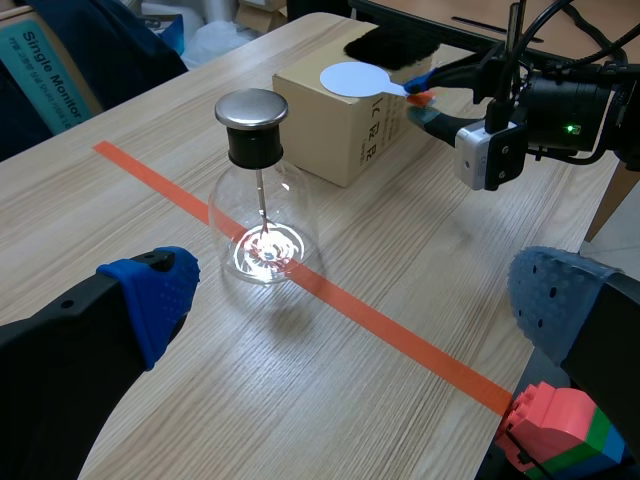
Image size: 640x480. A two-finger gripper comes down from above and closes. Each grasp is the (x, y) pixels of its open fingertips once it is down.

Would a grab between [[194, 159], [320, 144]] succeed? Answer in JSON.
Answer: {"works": true}

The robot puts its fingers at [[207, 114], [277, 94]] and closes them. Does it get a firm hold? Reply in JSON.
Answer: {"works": false, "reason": "misses"}

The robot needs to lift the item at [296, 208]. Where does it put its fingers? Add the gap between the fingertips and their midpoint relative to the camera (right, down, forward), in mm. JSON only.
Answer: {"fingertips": [[202, 139], [304, 161]], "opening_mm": 81, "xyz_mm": [-51, -70, 279]}

